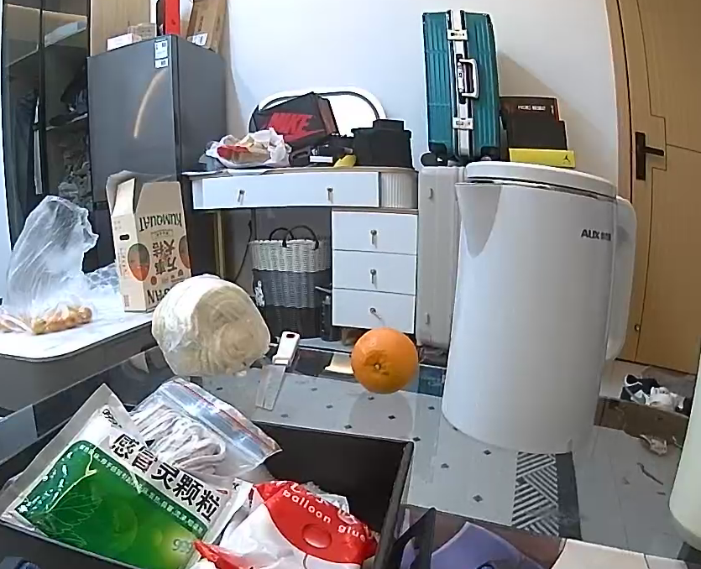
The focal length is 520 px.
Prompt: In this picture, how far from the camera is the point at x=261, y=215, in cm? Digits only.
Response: 258

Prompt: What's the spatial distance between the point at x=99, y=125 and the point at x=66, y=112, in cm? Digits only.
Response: 43

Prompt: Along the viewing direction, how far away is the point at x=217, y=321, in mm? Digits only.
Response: 519

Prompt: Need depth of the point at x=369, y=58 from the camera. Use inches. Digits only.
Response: 91

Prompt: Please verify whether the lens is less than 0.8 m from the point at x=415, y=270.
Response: nope

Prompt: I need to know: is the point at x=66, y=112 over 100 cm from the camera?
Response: yep

